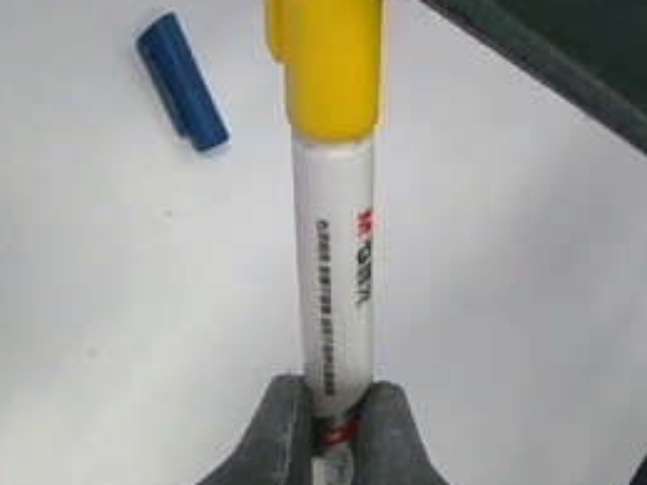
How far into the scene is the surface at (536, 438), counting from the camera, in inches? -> Roughly 14.2 inches
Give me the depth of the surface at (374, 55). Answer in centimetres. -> Roughly 10.9 centimetres
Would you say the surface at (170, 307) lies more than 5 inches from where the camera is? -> Yep
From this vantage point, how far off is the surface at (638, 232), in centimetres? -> Roughly 43.9 centimetres
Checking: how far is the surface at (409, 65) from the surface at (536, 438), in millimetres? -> Roughly 149 millimetres
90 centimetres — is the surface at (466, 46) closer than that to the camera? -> Yep
